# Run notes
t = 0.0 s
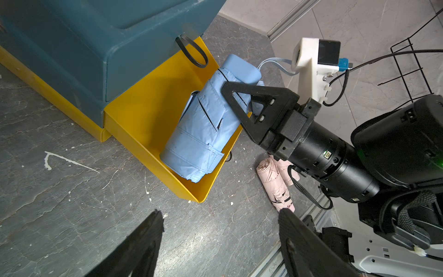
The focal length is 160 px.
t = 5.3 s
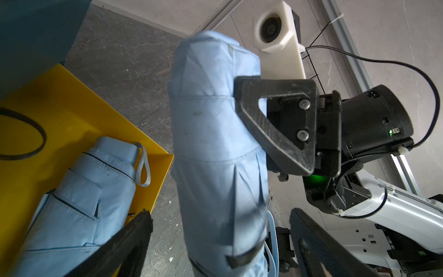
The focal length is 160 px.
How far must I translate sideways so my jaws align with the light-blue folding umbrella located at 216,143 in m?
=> Close to 0.002m to the left.
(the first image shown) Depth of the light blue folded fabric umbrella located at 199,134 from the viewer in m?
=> 0.191m.
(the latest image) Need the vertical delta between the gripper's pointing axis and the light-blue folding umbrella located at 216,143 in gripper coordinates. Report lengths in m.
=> Approximately 0.052m up.
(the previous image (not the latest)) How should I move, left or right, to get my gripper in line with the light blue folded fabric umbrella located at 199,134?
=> Easy: left.
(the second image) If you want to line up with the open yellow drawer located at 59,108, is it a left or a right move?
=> The answer is left.
